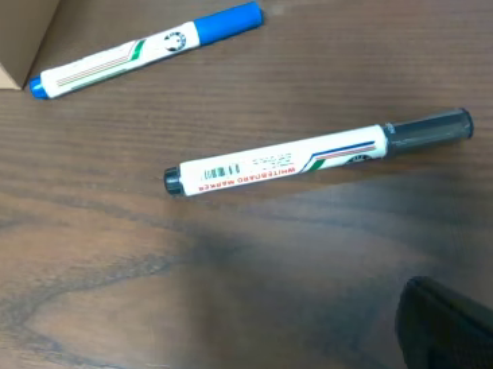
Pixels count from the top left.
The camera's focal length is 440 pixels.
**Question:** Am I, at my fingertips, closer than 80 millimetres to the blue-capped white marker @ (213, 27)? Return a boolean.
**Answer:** false

